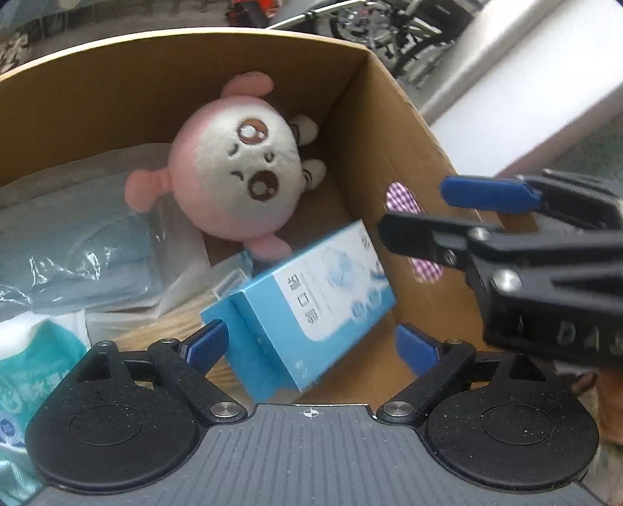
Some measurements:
How long would a straight line from point x=448, y=180 to point x=327, y=155 be (cm)? No need to be exact. Number only.
14
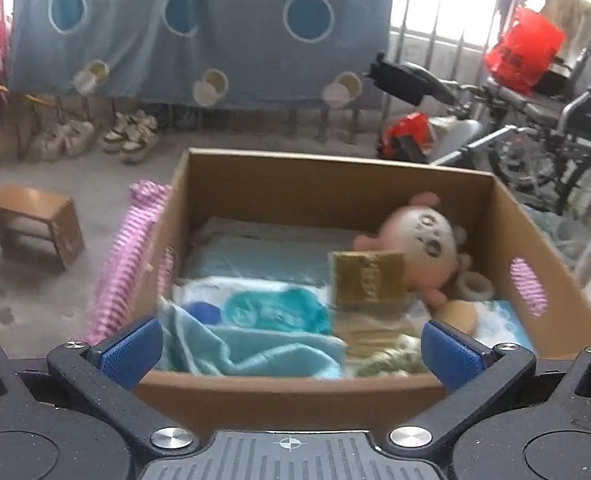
How long would a straight line from point x=70, y=178 to point x=354, y=233 be (cm)? No need to be exact. Number only.
140
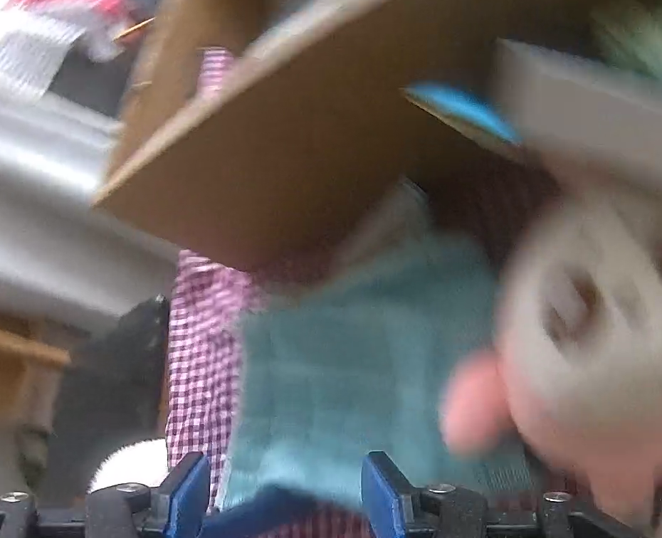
How long would a straight line from point x=229, y=451 to point x=530, y=228 be (cm)? No need to be exact. Number only.
19
